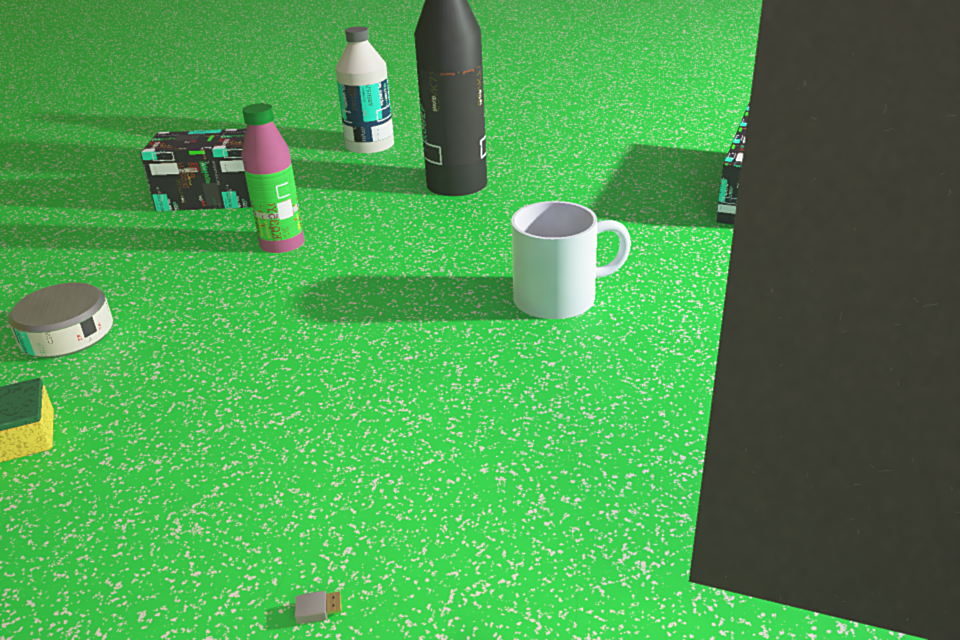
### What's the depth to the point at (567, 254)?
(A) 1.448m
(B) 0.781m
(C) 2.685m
B

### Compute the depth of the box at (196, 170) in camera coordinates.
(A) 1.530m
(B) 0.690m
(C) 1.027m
C

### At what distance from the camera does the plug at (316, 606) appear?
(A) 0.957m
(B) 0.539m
B

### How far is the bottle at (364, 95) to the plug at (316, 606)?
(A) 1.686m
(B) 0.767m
B

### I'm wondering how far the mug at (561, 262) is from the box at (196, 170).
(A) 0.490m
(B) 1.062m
A

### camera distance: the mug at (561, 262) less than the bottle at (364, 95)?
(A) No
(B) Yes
B

